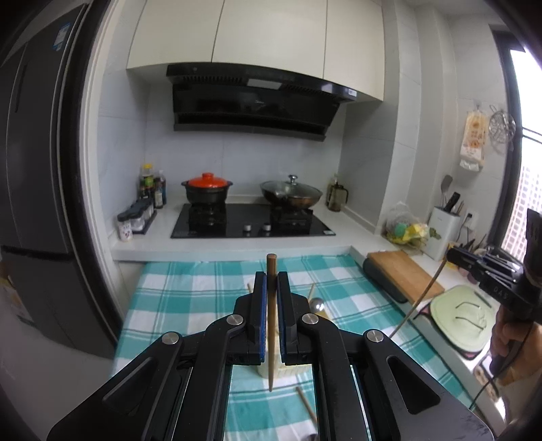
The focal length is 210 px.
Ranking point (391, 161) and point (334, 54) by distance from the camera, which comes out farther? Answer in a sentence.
Point (391, 161) is further away.
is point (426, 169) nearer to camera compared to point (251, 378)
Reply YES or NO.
NO
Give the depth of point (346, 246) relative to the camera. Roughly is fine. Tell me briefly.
Around 89 cm.
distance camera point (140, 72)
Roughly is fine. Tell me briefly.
61 cm from the camera.
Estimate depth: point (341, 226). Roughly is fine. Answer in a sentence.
The depth is 108 cm.
